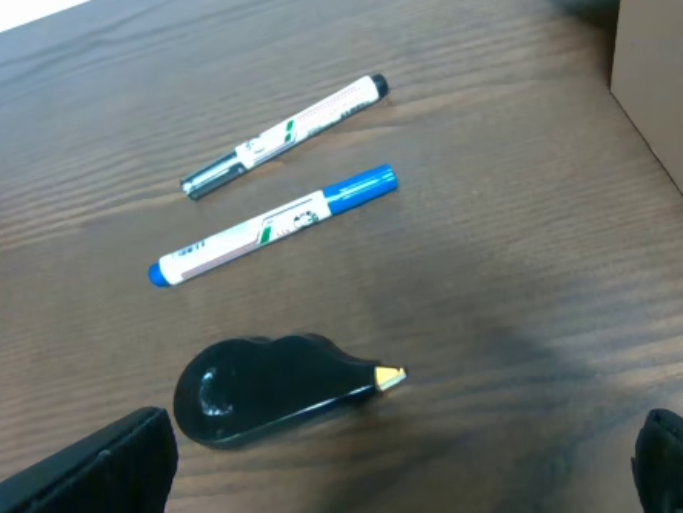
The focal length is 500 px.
I'm checking: the spot at pixel (129, 370) further than 10 cm from the camera? True or false? -> True.
Is the spot at pixel (656, 489) nearer to the point the photo was taken from than the spot at pixel (386, 46)? True or false? -> True.
Find the depth of the spot at pixel (26, 339). (Unit: centimeters) -> About 29.5 cm.
I'd like the distance from the camera to the spot at pixel (343, 398). (Unit: centimeters) -> About 19.7 cm.
How long would a straight line from the spot at pixel (656, 489) to the spot at pixel (386, 46) be, in centimeters? -> About 32.4 cm.
